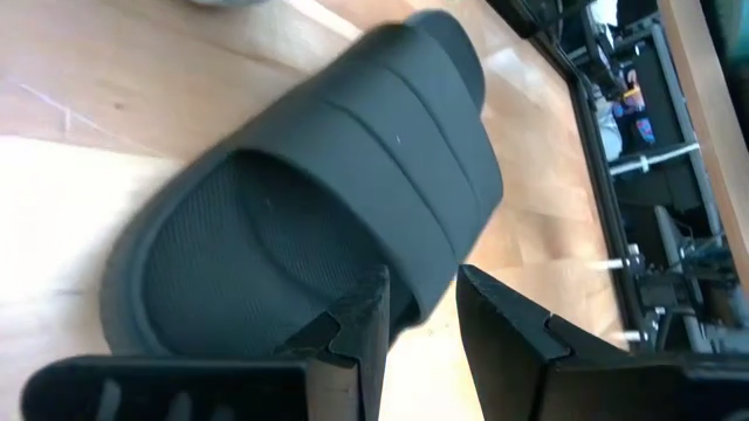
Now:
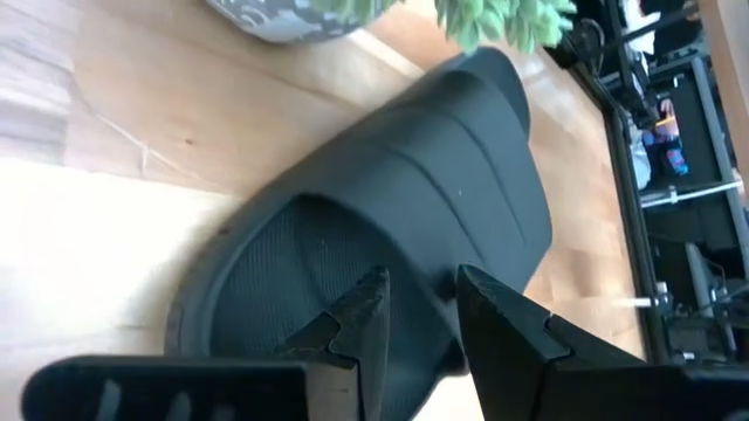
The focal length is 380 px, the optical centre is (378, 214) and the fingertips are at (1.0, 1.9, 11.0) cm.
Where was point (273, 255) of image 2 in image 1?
[213, 214]
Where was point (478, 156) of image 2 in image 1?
[418, 108]
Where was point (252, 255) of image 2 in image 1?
[192, 216]
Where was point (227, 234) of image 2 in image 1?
[165, 196]
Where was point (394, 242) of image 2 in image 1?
[340, 197]
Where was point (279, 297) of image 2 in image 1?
[225, 258]
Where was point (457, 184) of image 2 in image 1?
[394, 132]
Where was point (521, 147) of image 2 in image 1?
[464, 103]
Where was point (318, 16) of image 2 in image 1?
out of view
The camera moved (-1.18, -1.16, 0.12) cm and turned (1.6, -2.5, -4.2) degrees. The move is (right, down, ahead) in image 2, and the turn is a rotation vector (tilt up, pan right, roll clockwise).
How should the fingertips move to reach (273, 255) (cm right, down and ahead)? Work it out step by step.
In image 1: (213, 214)
Lens distortion: small
Corrected for the turn = (213, 214) rotated by (-1.6, 2.5, 4.2) degrees = (232, 213)
Parallax in y = 213 - 255 = -42 px
Pixels from centre = 213 - 214 = -1 px
Depth = (focal length × move down - pixels from centre × move ahead) / parallax = (380 × (-1.16) - (-1) × 0.12) / (-42) = (-440.8 - (-0.12)) / (-42) = -440.68 / (-42) = 10.5 cm
Right of the camera = (x - centre x) × depth / focal length = (273 - 378) × 10.5 / 380 = -2.9 cm
Down from the camera = (y - centre y) × depth / focal length = (255 - 214) × 10.5 / 380 = 1.1 cm
Offset = (right, down, depth) - fingertips = (-2.9, 1.1, 10.5) - (1.0, 1.9, 11.0) = (-3.9, -0.8, -0.5) cm
Would closing now pinch that exact spot? maybe
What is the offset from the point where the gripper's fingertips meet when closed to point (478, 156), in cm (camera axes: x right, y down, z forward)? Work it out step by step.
In image 1: (418, 108)
Lens distortion: small
Corrected for the turn = (418, 108) rotated by (-1.6, 2.5, 4.2) degrees = (442, 123)
Parallax in x = 442 - 478 = -36 px
Pixels from centre = 442 - 378 = 64 px
Depth = (focal length × move right - pixels from centre × move ahead) / parallax = (380 × (-1.18) - 64 × 0.12) / (-36) = (-448.4 - 7.68) / (-36) = -456.08 / (-36) = 12.7 cm
Right of the camera = (x - centre x) × depth / focal length = (478 - 378) × 12.7 / 380 = 3.3 cm
Down from the camera = (y - centre y) × depth / focal length = (156 - 214) × 12.7 / 380 = -1.9 cm
Offset = (right, down, depth) - fingertips = (3.3, -1.9, 12.7) - (1.0, 1.9, 11.0) = (2.3, -3.8, 1.7) cm
Would closing now pinch that exact spot? no
